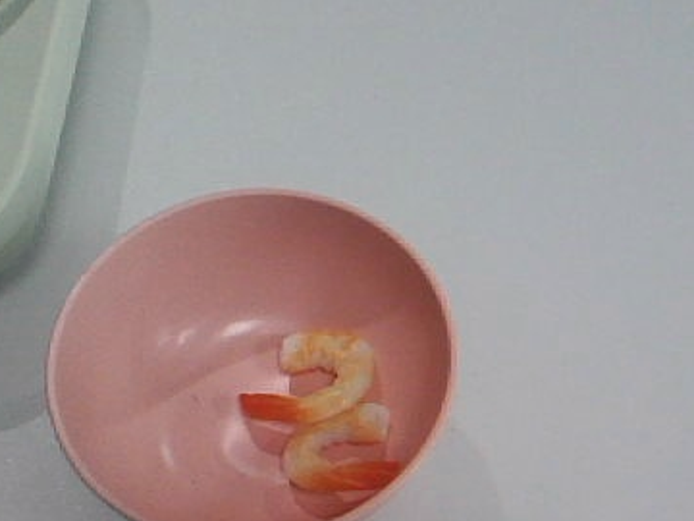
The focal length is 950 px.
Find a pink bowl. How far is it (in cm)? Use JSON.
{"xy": [174, 325], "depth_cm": 36.1}
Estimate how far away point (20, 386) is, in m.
0.378
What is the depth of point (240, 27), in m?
0.470
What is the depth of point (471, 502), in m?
0.354
